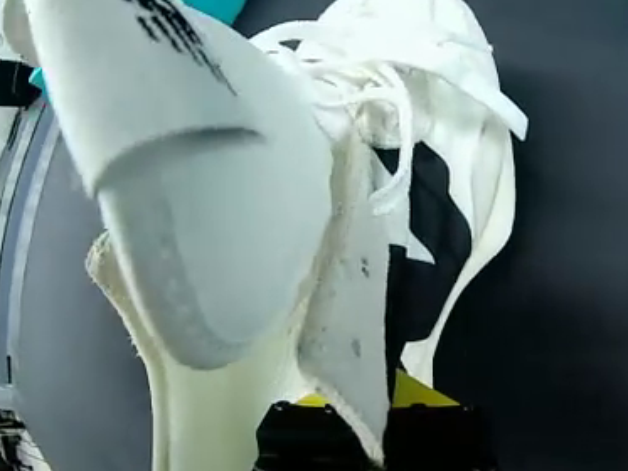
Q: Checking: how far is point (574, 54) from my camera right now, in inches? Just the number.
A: 6.9
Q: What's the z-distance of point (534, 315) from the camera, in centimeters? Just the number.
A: 16.0
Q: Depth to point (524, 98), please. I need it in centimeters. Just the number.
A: 18.7
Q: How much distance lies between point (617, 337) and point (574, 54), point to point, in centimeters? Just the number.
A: 19.3
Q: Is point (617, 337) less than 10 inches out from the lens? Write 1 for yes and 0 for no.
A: 1
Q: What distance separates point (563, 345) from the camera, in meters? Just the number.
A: 0.148
